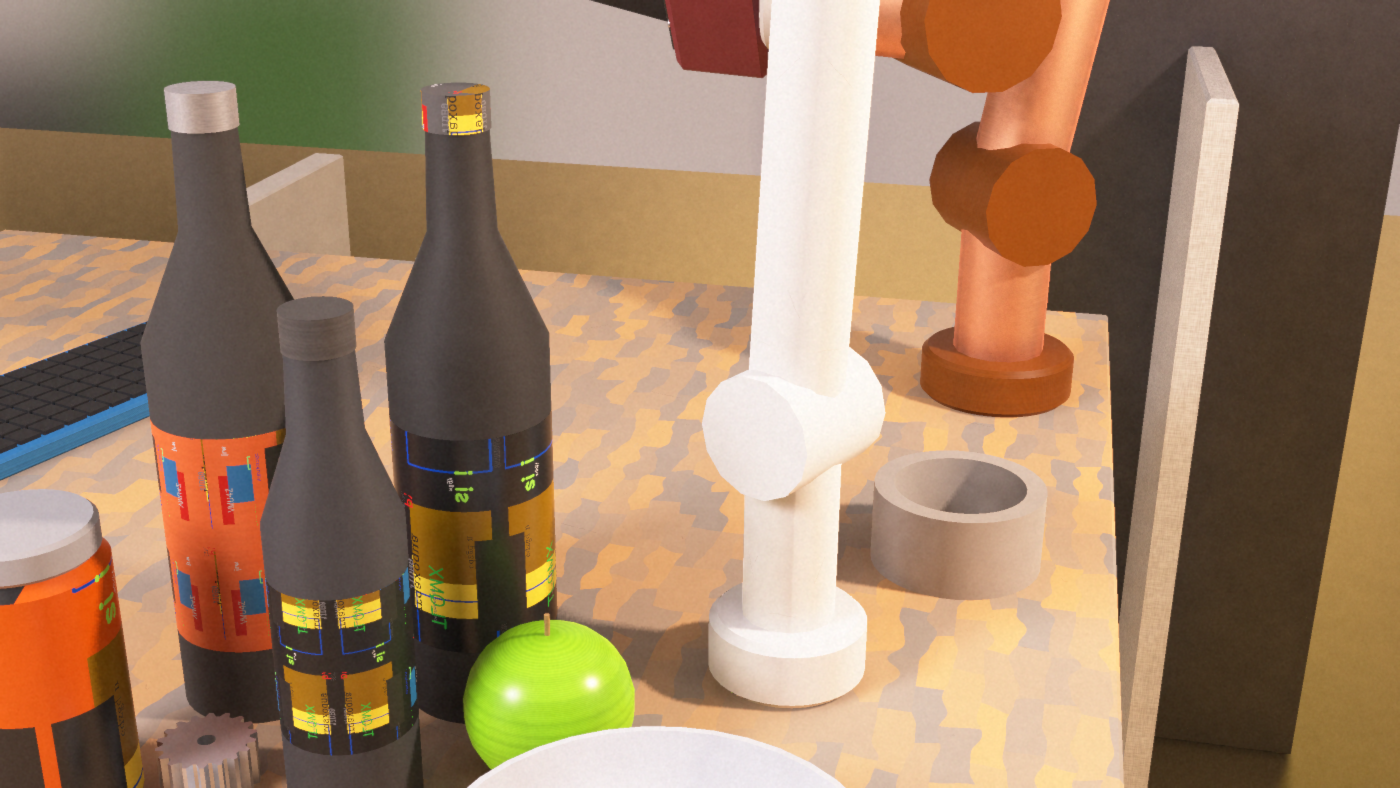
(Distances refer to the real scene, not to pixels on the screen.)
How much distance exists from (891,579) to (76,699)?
1.459ft

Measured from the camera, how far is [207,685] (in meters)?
0.768

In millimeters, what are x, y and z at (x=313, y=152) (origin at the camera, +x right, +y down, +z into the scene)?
(-1343, -839, 5537)

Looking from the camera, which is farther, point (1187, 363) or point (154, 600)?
point (1187, 363)

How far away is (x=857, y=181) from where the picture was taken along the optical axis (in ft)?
2.328

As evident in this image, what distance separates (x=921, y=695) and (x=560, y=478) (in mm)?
326

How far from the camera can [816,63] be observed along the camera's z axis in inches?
26.72

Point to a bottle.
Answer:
[469, 415]

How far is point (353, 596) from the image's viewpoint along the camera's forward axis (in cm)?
65.4

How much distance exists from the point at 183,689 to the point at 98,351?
1.577ft

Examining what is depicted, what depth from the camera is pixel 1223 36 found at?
6.234ft

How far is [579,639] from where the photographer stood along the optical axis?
2.338 ft

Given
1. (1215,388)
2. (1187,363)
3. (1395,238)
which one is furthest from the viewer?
(1395,238)

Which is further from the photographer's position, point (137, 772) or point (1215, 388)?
point (1215, 388)

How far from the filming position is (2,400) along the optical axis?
110.9cm

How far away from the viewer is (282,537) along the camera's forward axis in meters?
0.647

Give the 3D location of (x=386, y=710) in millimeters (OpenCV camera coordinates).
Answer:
(-134, 135, 681)

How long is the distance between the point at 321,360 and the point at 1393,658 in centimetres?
224.7
